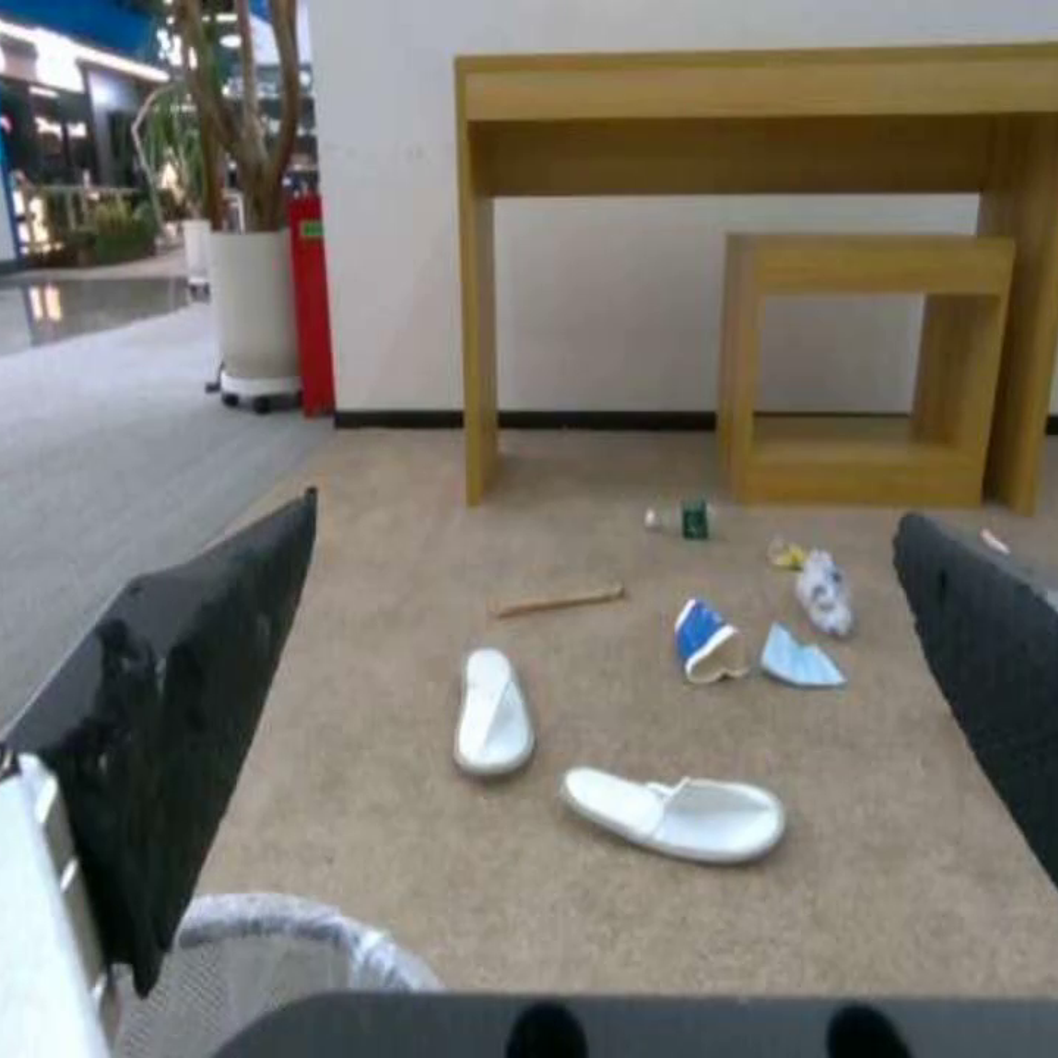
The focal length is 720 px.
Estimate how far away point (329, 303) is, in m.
2.211
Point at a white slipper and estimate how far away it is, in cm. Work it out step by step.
Location: (703, 820)
Edge pixels: (570, 805), (783, 830)
Size in pixels = sqrt((783 - 570)^2 + (830 - 805)^2) = 214 px
True size: about 23.5 cm
Depth = focal length * true size / size in pixels = 720 * 23.5 / 214 = 79.1 cm
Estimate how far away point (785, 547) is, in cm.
140.5
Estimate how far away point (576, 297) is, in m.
2.182
